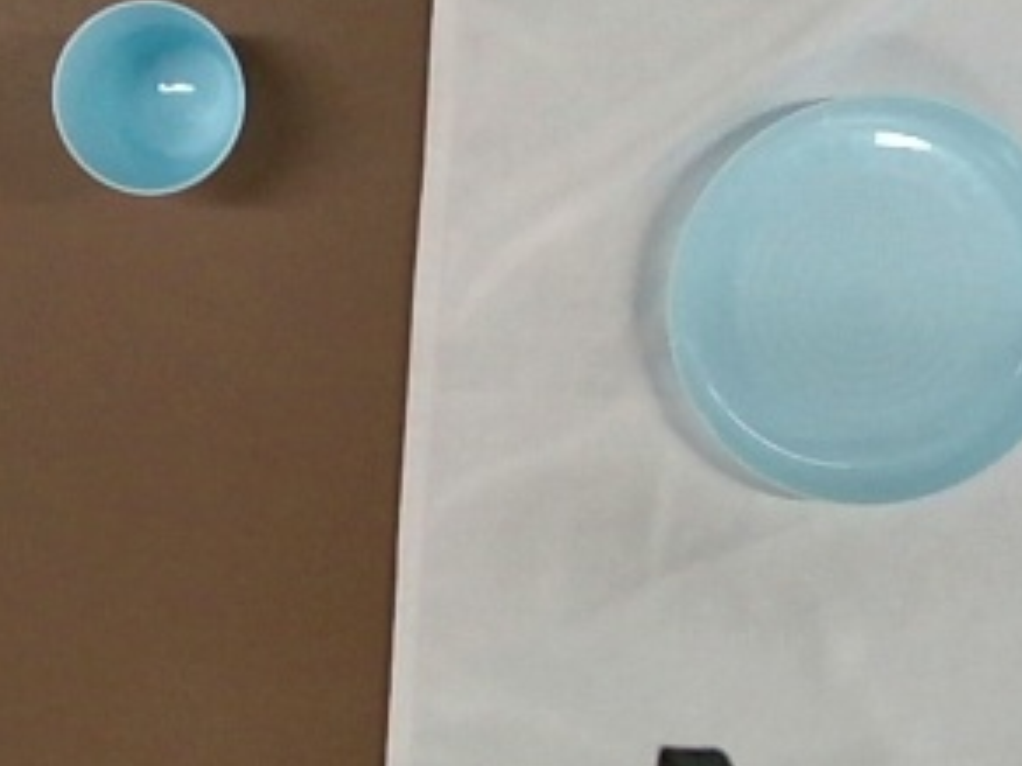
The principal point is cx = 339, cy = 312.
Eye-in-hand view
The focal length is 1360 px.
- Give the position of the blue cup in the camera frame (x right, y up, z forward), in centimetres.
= (-8.4, 9.2, 60.0)
